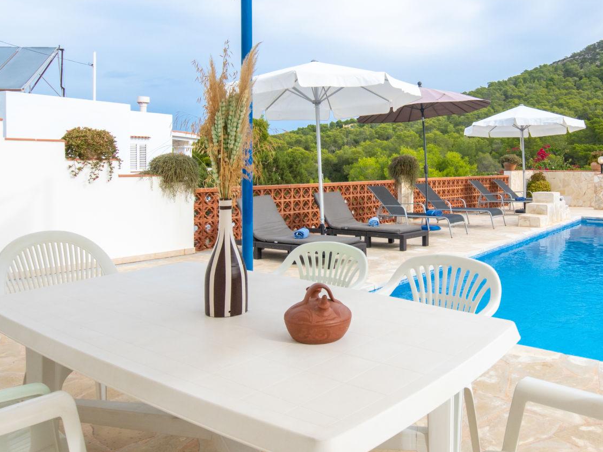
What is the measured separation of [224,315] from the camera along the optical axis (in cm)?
193

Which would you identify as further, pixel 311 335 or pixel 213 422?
pixel 311 335

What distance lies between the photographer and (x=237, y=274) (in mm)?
1925

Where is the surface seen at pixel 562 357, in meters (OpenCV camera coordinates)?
(1.61, 0.81, 3.30)

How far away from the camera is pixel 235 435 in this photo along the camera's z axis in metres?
1.17

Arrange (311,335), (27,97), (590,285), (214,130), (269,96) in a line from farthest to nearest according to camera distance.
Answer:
(27,97), (269,96), (590,285), (214,130), (311,335)

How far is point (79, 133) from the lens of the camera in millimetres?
7028

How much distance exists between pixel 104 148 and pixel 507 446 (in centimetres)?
651

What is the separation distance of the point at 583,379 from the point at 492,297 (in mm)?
1240

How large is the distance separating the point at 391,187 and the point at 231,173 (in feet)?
29.6

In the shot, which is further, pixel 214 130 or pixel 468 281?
pixel 468 281

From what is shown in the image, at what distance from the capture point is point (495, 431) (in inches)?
94.9

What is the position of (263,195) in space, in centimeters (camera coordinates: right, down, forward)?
(-50, -46, 813)

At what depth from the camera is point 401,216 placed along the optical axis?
8.92 metres

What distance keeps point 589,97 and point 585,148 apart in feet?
8.45

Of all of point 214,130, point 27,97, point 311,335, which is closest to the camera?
point 311,335

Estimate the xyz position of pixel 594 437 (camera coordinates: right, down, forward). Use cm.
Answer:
(126, 90, 230)

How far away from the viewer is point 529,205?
10.7 metres

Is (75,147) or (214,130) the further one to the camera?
(75,147)

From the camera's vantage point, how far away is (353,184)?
393 inches

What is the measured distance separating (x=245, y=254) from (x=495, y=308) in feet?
10.7

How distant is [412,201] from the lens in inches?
420

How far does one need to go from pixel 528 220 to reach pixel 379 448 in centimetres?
866
